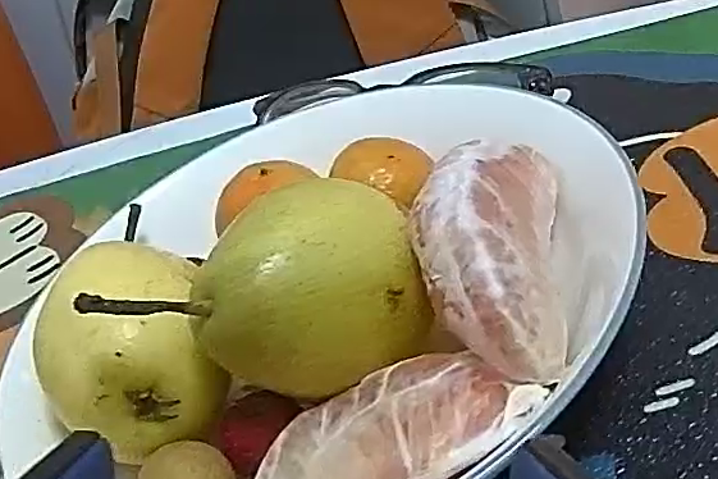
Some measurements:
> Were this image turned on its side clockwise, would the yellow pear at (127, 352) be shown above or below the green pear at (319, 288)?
above
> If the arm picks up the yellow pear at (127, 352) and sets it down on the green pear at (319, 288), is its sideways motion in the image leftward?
no
